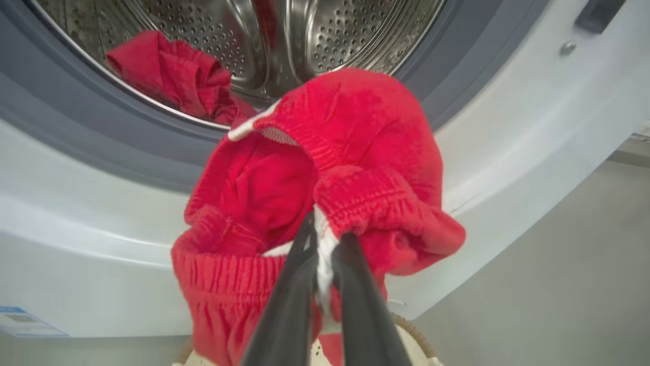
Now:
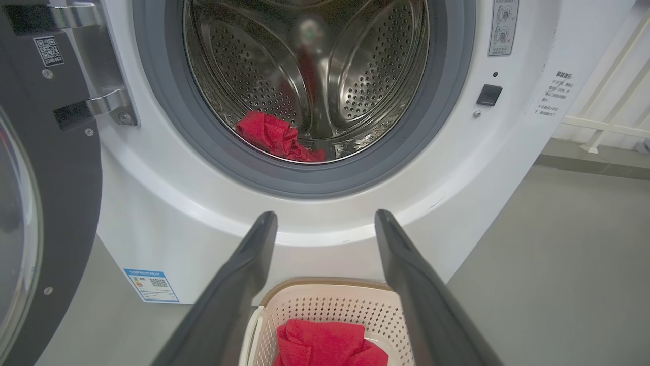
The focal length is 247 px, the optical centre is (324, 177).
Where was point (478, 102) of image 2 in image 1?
[577, 24]
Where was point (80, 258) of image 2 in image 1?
out of view
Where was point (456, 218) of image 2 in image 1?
[482, 225]
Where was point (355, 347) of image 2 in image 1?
out of view
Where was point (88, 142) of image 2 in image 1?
out of view
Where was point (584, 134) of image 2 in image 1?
hidden
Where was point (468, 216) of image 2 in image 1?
[500, 221]
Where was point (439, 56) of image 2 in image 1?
out of view
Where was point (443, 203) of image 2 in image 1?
[472, 204]
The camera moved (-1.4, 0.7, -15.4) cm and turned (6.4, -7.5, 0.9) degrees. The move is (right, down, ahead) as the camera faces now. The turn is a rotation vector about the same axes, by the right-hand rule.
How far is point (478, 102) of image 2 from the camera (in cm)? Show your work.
Same point in image 1: (577, 24)
Lens distortion: too large to triangulate
Estimated depth ≈ 27.0 cm
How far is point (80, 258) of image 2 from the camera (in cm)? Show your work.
Same point in image 1: out of view, so can't triangulate
Estimated depth ≈ 23.5 cm
